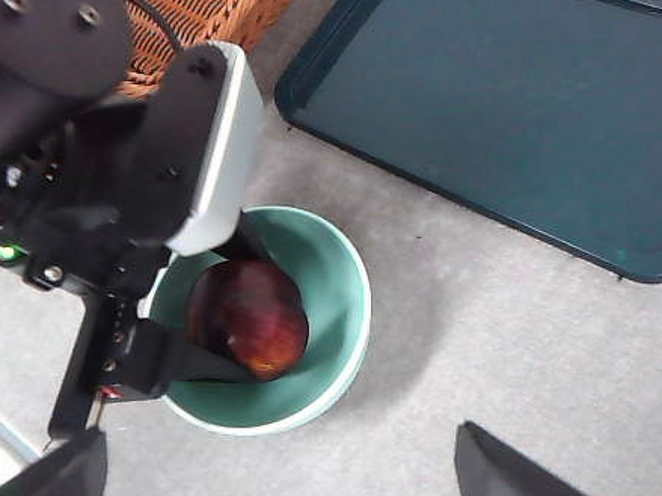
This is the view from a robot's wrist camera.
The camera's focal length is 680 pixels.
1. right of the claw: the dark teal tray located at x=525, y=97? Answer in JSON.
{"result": true}
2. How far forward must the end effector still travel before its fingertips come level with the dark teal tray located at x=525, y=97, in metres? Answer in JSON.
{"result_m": 0.301}
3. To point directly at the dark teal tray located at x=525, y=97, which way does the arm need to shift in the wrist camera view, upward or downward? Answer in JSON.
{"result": "up"}
